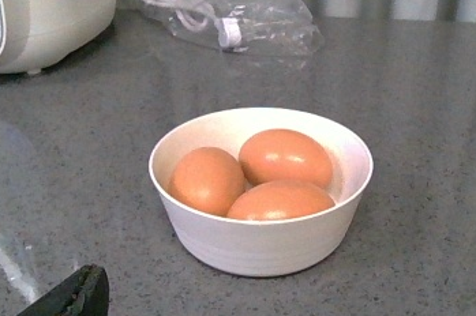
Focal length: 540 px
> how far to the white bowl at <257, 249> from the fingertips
159 mm
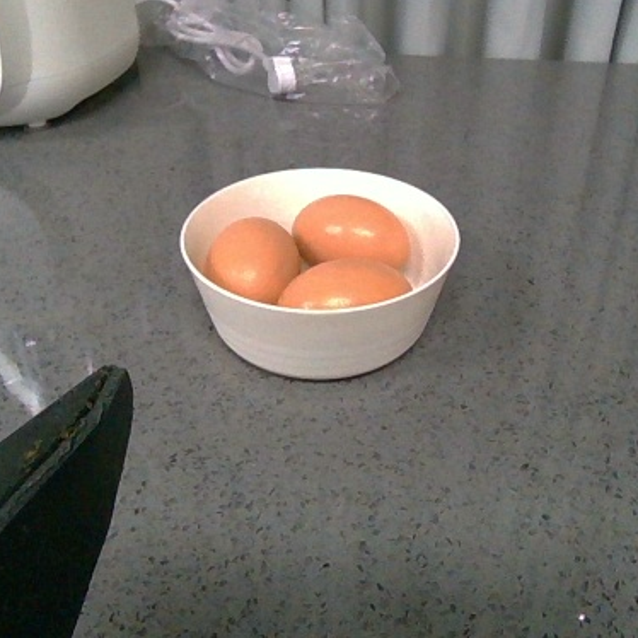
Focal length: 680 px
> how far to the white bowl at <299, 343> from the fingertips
161 mm
